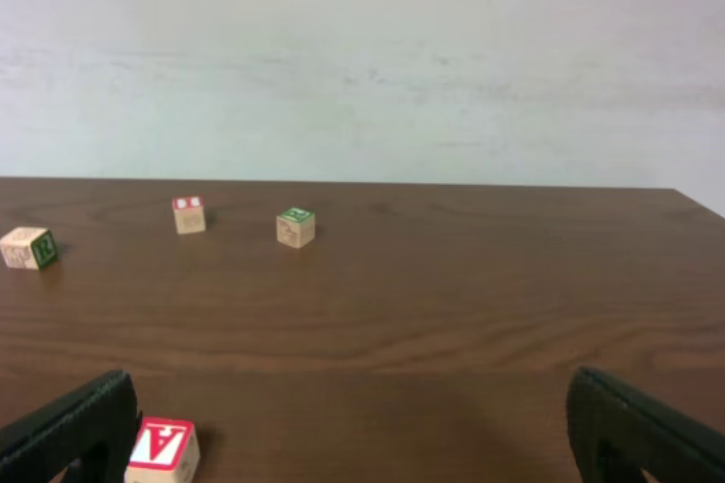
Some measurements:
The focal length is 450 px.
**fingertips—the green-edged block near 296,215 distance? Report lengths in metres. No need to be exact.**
Around 0.38 metres to the green-edged block near 296,215.

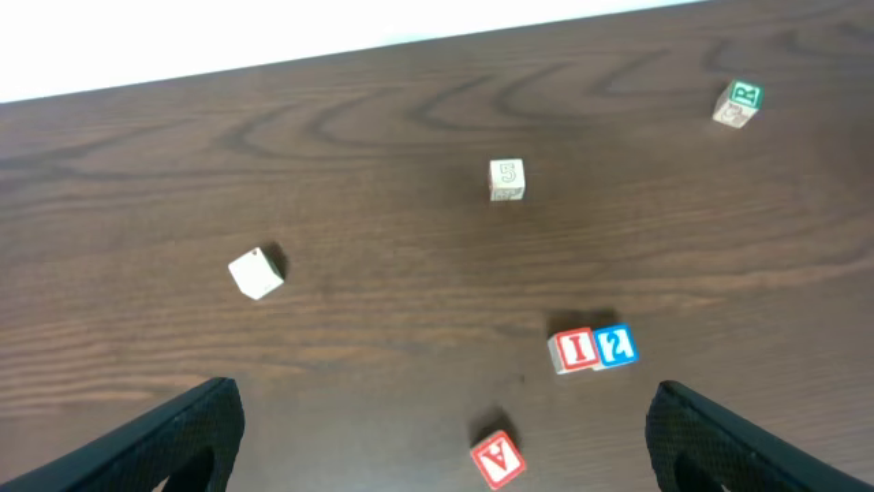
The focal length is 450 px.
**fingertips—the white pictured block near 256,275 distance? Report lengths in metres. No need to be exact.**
Around 0.33 metres to the white pictured block near 256,275.

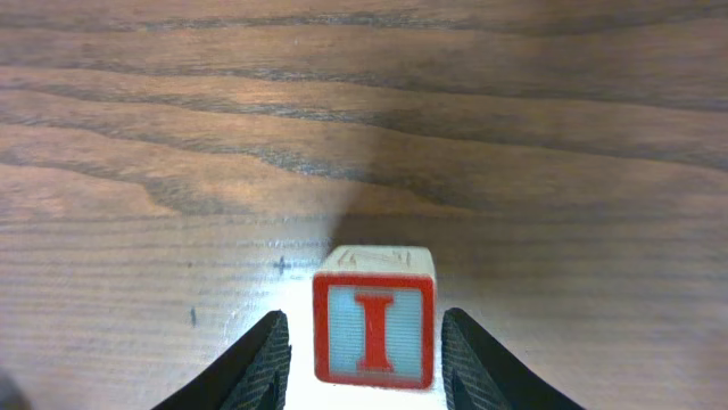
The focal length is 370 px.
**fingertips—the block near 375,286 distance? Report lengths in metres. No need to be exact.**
Around 0.02 metres to the block.

